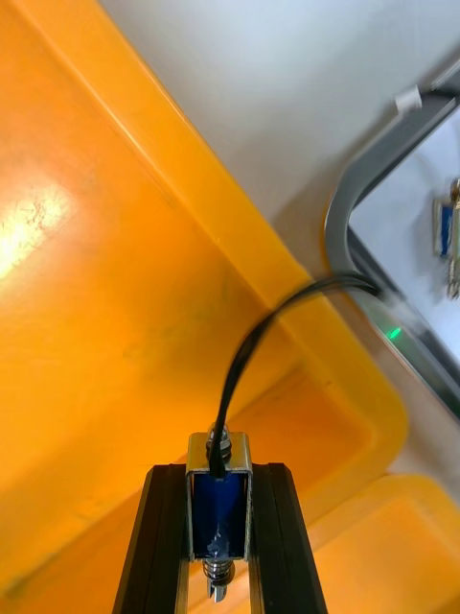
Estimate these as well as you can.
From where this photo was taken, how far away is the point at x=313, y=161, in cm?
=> 17.6
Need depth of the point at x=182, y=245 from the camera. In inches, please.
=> 7.0
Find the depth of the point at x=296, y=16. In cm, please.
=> 15.6
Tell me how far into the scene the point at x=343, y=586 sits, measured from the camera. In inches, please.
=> 10.8
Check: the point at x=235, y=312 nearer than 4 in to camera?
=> No
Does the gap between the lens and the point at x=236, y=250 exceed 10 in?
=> No
